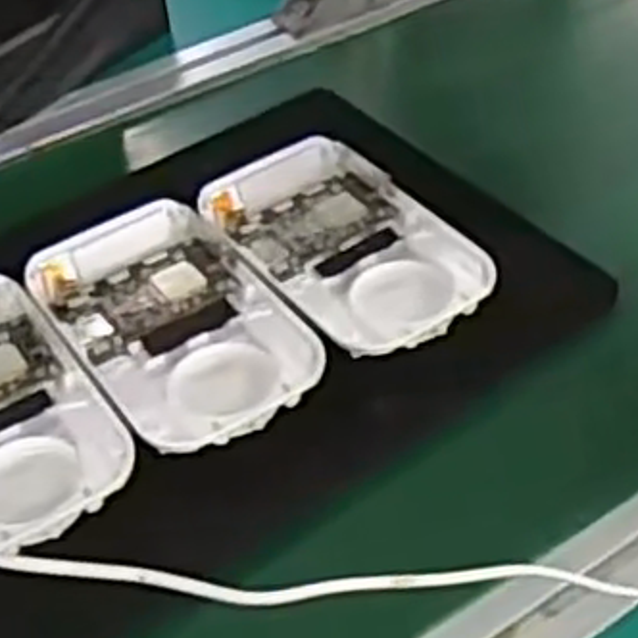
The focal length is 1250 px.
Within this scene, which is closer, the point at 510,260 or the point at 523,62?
the point at 510,260

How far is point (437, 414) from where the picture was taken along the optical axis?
58.9 centimetres

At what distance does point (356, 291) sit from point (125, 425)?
0.452 feet

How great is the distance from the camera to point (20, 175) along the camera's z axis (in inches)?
33.62

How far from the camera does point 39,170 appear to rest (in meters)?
0.865

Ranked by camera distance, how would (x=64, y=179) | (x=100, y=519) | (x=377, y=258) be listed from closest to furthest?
(x=100, y=519) → (x=377, y=258) → (x=64, y=179)

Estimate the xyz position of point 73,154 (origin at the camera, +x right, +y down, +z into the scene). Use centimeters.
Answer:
(-17.3, -11.6, 87.9)

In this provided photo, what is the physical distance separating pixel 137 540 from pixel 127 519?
0.037 ft

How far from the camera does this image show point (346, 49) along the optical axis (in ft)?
2.839

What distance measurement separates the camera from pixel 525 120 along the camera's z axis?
74.8 cm

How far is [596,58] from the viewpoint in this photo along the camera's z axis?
0.793 meters

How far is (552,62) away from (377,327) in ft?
0.922

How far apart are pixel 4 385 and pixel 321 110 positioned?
0.245 m

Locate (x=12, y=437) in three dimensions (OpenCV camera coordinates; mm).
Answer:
(-139, 53, 576)

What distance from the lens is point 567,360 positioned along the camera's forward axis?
612 mm

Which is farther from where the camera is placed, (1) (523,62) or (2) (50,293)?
(1) (523,62)

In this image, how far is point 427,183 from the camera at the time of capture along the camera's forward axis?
26.32 inches

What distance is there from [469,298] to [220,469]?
0.151 m

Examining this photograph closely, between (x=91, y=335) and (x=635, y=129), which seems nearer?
(x=91, y=335)

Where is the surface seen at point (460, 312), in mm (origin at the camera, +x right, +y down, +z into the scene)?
(69, -4, 609)

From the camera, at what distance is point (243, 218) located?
26.52 inches

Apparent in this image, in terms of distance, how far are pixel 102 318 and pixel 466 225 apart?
0.626 ft

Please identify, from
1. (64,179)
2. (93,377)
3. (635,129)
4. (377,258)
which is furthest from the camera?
(64,179)
